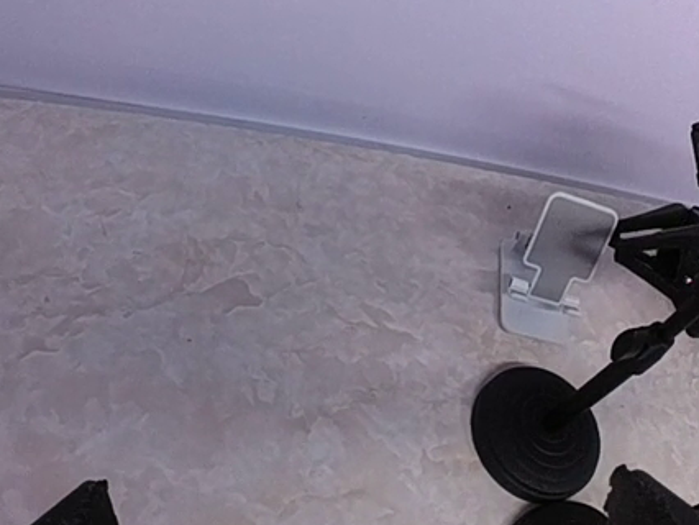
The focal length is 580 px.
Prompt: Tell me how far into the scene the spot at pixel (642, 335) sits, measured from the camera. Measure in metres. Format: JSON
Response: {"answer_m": 0.306}

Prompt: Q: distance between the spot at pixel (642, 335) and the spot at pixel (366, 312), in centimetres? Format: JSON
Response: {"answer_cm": 21.2}

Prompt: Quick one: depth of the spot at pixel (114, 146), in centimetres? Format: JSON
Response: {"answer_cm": 47.2}

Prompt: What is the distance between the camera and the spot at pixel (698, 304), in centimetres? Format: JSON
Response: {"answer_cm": 28.5}

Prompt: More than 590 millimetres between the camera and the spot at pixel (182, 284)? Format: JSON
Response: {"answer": false}

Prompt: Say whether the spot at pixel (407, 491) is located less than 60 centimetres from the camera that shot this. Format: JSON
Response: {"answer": true}

